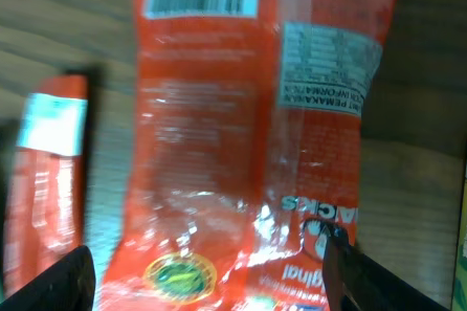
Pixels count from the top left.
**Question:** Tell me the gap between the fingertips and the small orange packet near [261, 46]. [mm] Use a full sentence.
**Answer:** The small orange packet near [261, 46] is located 81 mm from the end effector's fingertips.

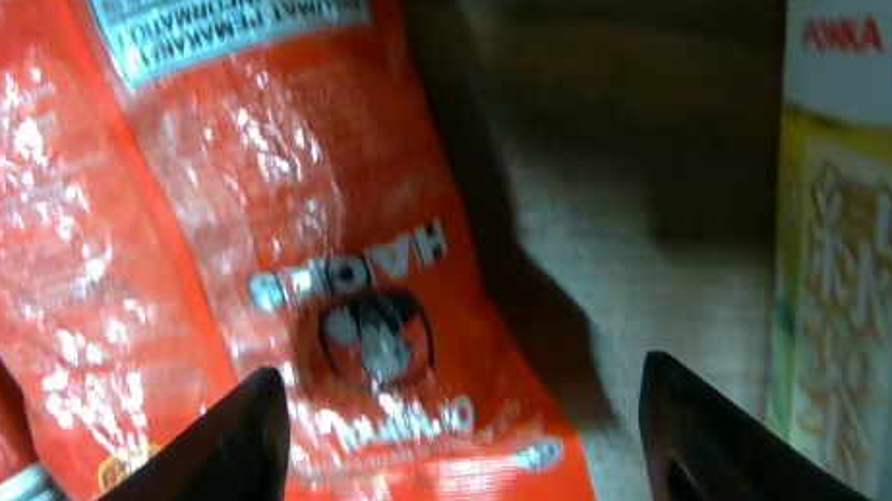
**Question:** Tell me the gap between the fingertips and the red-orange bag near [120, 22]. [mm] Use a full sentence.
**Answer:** The red-orange bag near [120, 22] is located 77 mm from the end effector's fingertips.

